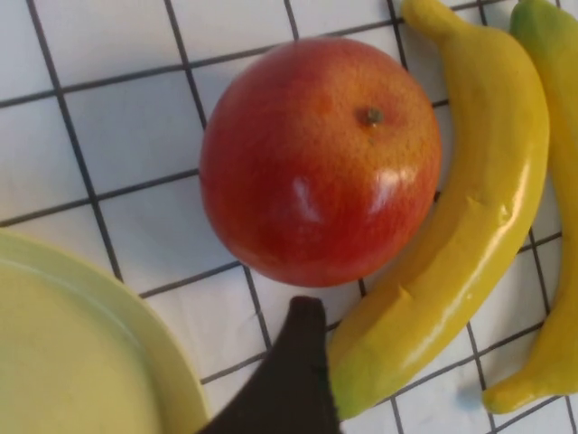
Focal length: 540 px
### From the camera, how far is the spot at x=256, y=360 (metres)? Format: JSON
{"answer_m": 0.219}

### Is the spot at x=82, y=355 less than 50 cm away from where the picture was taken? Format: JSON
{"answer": true}

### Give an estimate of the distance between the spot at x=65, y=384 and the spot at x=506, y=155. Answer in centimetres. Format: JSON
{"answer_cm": 18.6}

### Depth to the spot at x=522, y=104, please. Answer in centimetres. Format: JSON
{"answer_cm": 21.5}

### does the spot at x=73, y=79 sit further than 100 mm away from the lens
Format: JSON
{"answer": true}

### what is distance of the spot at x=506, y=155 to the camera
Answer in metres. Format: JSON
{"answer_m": 0.211}

